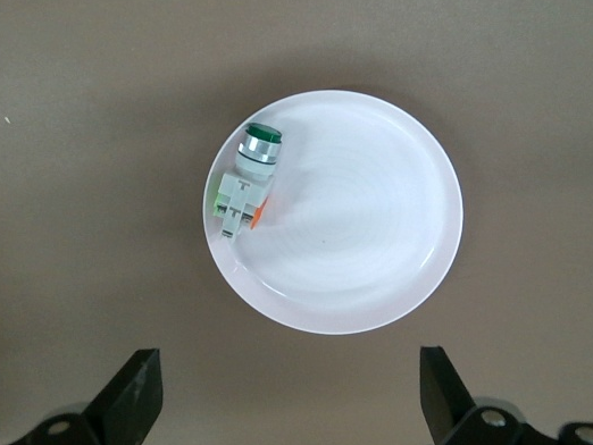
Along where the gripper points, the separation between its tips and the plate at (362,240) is 17.0 cm.
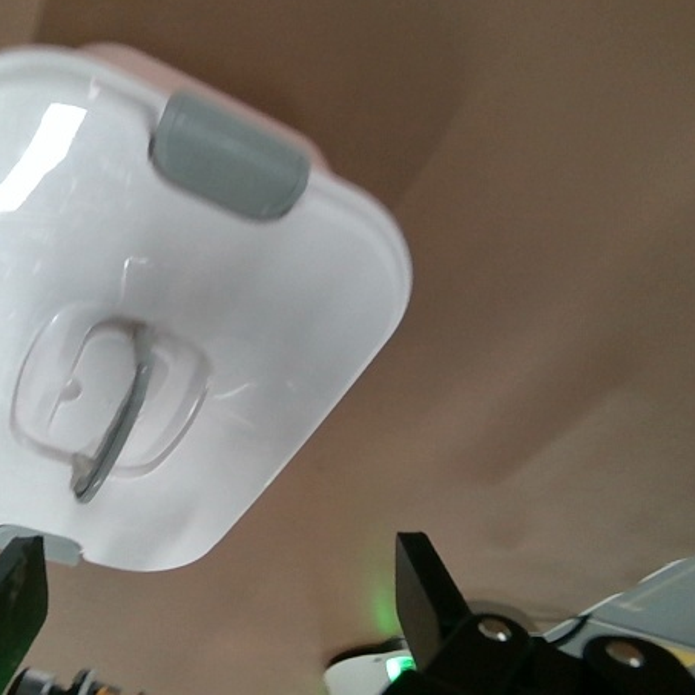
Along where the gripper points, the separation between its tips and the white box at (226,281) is 12.6 cm.
